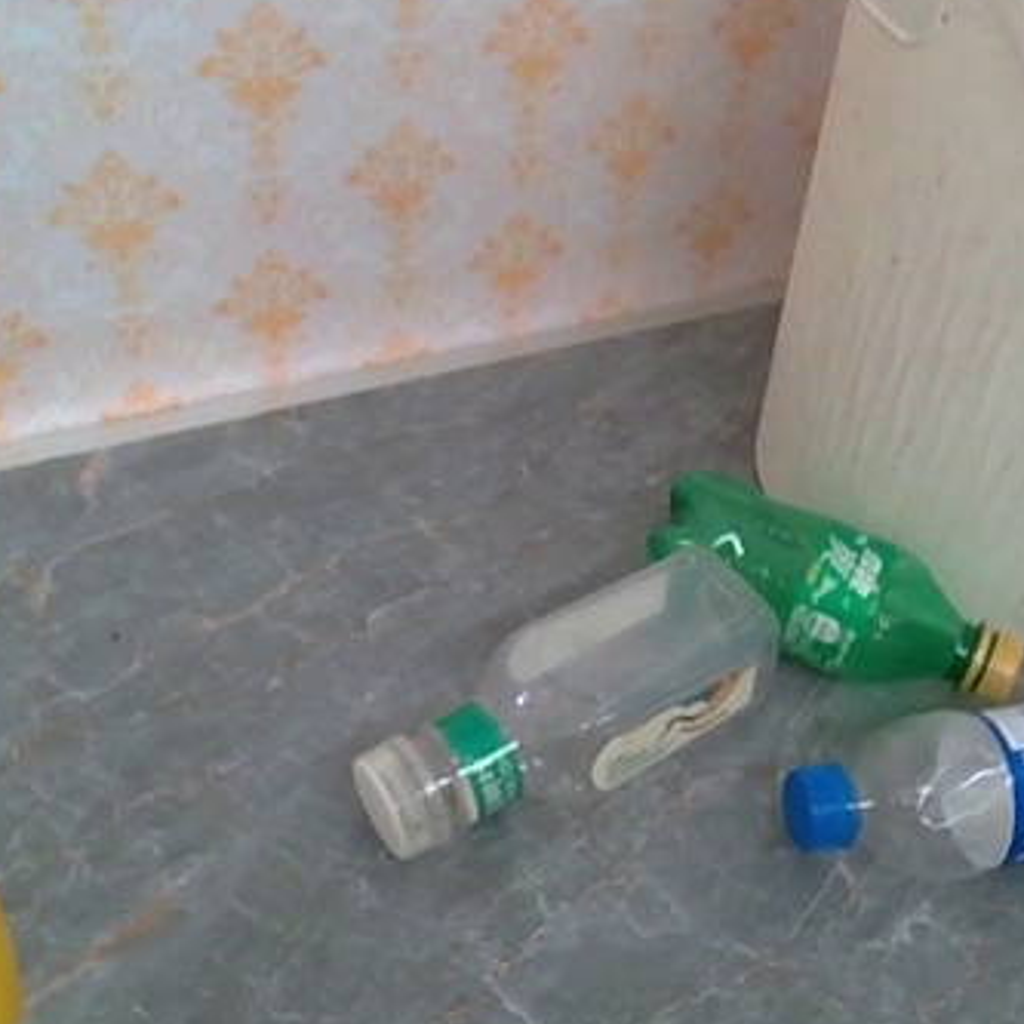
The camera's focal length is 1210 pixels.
If a camera held a short fixed distance away must tile images to capture a whole object, which of the blue-capped bottle at pixel (954, 794) or the blue cap at pixel (819, 794) would need fewer tiles?
=> the blue cap
In an upside-down mirrored copy of this picture, flipped only top to bottom, which half holds the green bottle at pixel (865, 616): right or left?
=> right
Comparing the blue cap at pixel (819, 794) with the blue-capped bottle at pixel (954, 794), is it an error to call the blue cap at pixel (819, 794) the larger one?
=> yes
Rotating the picture 90 degrees counterclockwise, which would sit farther left, the blue-capped bottle at pixel (954, 794) or the green bottle at pixel (865, 616)?
=> the green bottle
